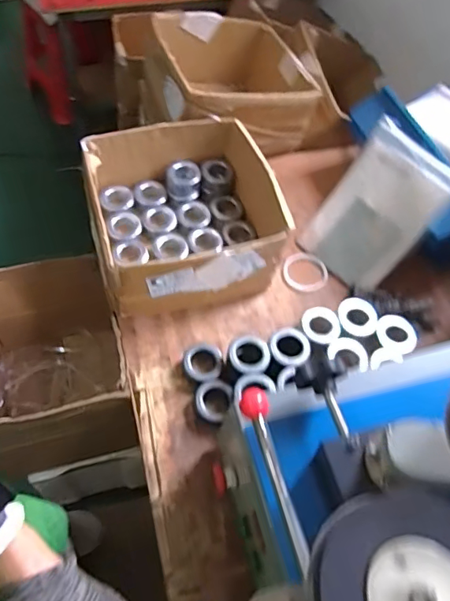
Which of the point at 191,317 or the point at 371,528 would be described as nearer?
the point at 371,528

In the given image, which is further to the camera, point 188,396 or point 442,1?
point 442,1

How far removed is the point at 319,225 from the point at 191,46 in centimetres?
57.4

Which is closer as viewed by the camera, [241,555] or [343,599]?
[343,599]

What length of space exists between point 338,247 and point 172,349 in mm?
387

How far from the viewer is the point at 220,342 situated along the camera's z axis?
925 millimetres

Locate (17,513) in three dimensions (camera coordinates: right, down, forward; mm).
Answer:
(-156, 158, 370)

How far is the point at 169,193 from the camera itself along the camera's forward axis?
3.387ft

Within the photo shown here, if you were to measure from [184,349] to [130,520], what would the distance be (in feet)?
2.141

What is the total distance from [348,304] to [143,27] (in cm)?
98.8

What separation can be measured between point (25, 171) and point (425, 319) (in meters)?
1.636

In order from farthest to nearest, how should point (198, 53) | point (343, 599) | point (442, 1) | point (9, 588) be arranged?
point (442, 1), point (198, 53), point (343, 599), point (9, 588)

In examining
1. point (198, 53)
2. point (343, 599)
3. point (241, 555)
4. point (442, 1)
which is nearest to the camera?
point (343, 599)

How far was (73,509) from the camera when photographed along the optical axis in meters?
1.314

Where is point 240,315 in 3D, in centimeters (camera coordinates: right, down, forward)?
(2.6, 2.6, 95.8)

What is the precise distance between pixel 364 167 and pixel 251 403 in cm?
60.8

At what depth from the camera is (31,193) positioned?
6.338 ft

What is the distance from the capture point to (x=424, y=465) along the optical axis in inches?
20.17

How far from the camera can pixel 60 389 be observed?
1.112m

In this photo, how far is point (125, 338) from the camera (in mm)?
903

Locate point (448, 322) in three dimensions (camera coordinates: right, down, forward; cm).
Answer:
(41.1, 3.7, 99.6)

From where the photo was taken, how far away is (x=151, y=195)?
3.373 ft

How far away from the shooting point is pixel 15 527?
1.184ft
